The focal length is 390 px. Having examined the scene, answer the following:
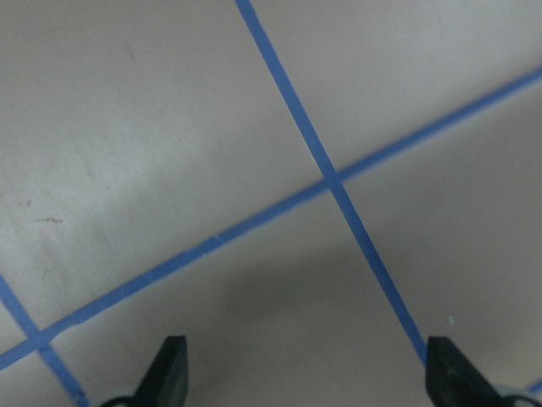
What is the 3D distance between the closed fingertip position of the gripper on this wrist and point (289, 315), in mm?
163

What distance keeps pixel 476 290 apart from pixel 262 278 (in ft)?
0.614

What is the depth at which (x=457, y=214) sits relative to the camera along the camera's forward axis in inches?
13.25

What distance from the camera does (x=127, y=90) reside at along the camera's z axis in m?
0.298

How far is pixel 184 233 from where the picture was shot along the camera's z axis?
31.0cm

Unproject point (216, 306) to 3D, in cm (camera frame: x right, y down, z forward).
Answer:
(-4.6, 8.2, 31.2)

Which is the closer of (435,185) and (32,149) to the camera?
(32,149)

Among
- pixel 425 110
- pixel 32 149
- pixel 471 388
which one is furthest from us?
pixel 425 110

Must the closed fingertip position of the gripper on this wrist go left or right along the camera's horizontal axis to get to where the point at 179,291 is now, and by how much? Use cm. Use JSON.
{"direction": "left", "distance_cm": 8.6}

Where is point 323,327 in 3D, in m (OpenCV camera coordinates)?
(0.040, 0.103, 0.324)

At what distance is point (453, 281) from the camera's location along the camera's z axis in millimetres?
338

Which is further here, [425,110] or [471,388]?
[425,110]

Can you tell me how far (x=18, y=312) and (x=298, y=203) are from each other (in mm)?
224

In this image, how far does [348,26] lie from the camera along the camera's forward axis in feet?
1.039

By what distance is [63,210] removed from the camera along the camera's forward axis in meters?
0.288

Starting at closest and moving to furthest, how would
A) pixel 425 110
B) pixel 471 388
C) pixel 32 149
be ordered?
1. pixel 471 388
2. pixel 32 149
3. pixel 425 110

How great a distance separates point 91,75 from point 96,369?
222mm

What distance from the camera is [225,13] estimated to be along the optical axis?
30.5 centimetres

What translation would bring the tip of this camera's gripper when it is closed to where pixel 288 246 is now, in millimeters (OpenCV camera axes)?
(-1, -23, 158)

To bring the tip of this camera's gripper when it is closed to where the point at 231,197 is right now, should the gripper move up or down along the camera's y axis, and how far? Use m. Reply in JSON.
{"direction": "up", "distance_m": 0.063}

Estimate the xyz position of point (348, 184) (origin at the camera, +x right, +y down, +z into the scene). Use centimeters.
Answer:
(6.0, -1.5, 32.1)

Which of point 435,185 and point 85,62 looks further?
point 435,185

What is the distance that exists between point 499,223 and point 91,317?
1.125ft

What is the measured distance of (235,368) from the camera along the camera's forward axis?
0.316 meters

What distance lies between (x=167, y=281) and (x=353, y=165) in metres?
0.175

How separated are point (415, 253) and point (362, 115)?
0.124 m

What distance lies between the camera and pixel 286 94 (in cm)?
31.3
